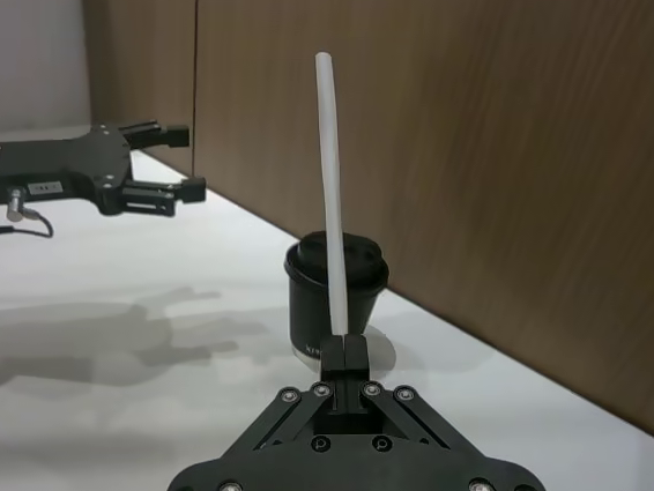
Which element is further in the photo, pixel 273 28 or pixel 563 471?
pixel 273 28

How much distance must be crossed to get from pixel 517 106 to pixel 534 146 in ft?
0.12

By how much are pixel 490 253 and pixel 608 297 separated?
10.7 cm

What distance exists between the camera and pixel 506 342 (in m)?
0.47

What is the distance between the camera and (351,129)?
0.52m

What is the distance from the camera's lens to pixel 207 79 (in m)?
0.67

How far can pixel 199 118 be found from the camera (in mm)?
712

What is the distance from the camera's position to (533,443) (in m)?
0.38

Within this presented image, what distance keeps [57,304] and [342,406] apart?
0.40m

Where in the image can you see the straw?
(331, 218)

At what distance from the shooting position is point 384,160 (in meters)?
0.51

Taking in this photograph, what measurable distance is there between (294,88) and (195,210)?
236 millimetres

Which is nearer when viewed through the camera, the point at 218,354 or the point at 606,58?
the point at 606,58

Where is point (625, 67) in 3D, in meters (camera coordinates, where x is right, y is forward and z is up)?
(0.224, 0.343, 0.134)

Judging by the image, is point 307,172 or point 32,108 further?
point 32,108

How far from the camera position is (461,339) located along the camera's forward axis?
48.6 cm

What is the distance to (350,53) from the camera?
49.5 centimetres

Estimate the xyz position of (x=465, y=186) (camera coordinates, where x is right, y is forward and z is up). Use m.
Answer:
(0.137, 0.455, 0.059)
